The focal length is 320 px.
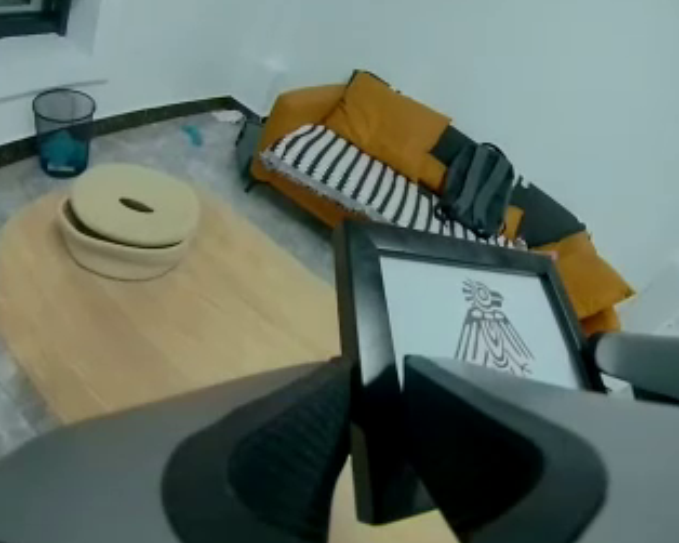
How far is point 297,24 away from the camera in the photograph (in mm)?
1449

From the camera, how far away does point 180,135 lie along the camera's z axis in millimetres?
1490

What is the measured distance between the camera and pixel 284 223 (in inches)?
56.96

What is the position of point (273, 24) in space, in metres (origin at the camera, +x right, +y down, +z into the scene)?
(-0.405, -1.354, 1.481)

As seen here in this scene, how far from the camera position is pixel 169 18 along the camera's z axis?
41.13 inches

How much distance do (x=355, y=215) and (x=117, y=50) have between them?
117.1 centimetres

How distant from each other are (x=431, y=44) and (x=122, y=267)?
1555mm

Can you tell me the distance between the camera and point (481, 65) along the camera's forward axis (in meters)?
1.246

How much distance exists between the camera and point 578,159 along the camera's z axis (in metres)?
1.304

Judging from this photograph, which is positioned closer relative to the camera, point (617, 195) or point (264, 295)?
point (264, 295)

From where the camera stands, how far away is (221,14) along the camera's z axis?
1.229 meters

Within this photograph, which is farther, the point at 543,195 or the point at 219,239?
the point at 543,195

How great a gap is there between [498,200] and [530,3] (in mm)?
954

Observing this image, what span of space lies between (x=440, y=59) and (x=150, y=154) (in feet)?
4.747

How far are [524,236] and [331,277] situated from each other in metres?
0.981

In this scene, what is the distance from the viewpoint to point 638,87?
1000mm

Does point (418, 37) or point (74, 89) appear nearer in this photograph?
point (74, 89)

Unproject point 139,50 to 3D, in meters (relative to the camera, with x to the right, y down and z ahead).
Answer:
(-0.874, -0.874, 1.063)

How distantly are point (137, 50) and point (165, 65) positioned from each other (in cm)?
18.9

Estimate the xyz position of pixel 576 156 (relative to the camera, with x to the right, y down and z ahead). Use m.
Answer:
(1.177, -0.524, 1.302)

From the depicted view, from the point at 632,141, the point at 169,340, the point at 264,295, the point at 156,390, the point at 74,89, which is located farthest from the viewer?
the point at 632,141

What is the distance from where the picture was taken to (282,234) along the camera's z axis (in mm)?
1395

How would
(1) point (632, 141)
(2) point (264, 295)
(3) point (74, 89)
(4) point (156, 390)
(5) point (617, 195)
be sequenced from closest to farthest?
(4) point (156, 390)
(2) point (264, 295)
(3) point (74, 89)
(1) point (632, 141)
(5) point (617, 195)
